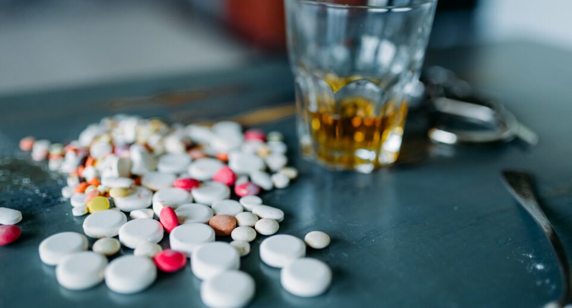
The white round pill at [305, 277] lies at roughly 18 cm from the camera.
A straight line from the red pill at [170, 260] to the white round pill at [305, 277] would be 4 cm long.
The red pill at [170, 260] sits 18 cm from the camera.
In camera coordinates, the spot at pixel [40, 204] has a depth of 21 cm.
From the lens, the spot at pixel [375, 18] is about 23 cm away.
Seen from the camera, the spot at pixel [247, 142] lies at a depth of 26 cm.
